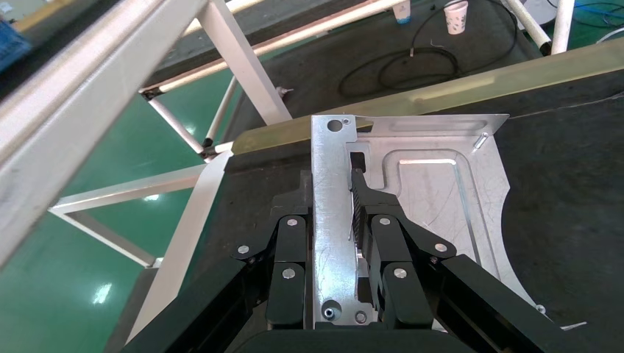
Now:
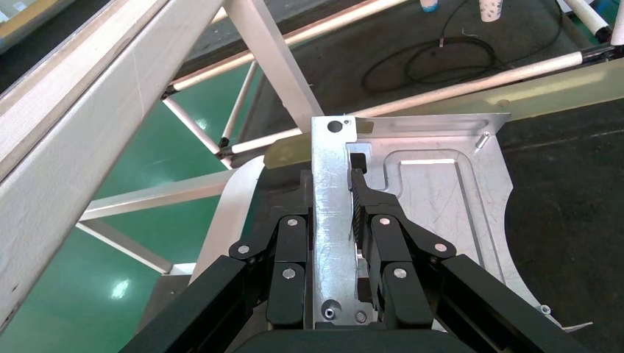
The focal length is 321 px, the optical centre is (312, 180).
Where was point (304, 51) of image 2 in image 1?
[286, 58]
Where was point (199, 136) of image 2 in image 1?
[185, 137]
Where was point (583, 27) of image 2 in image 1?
[532, 42]
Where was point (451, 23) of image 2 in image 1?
[421, 34]
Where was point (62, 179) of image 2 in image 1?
[66, 142]
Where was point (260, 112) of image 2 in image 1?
[243, 116]
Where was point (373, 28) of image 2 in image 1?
[351, 37]
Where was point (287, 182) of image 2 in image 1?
[249, 166]
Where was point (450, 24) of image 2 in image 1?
[420, 35]
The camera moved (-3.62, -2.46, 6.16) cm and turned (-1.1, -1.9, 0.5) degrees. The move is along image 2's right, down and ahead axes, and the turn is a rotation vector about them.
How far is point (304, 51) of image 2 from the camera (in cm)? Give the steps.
Same point in image 1: (286, 58)
Lens distortion: small
Corrected for the turn = (286, 58) rotated by (1.1, 1.9, -0.5) degrees = (295, 51)
Disparity in x = 295 − 304 = -9 px, too small to triangulate
Depth by eye ≈ 140.7 cm
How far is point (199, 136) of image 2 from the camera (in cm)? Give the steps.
Same point in image 1: (185, 137)
Lens distortion: small
Corrected for the turn = (185, 137) rotated by (1.1, 1.9, -0.5) degrees = (196, 132)
Disparity in y = 132 − 136 = -4 px, too small to triangulate
Depth by eye ≈ 110.0 cm
